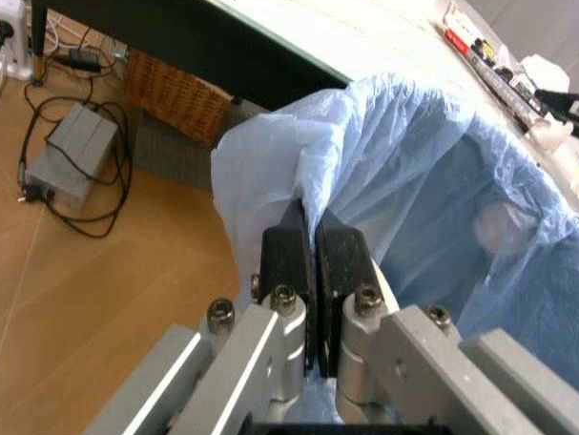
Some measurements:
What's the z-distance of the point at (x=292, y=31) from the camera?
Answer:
19.0 cm
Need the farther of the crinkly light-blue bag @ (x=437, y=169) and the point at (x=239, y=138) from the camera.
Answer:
the crinkly light-blue bag @ (x=437, y=169)
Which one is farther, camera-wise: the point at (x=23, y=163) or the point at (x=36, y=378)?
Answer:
the point at (x=23, y=163)
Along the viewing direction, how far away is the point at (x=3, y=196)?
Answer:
74.8 cm
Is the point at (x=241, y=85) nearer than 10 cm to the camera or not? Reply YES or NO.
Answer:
NO
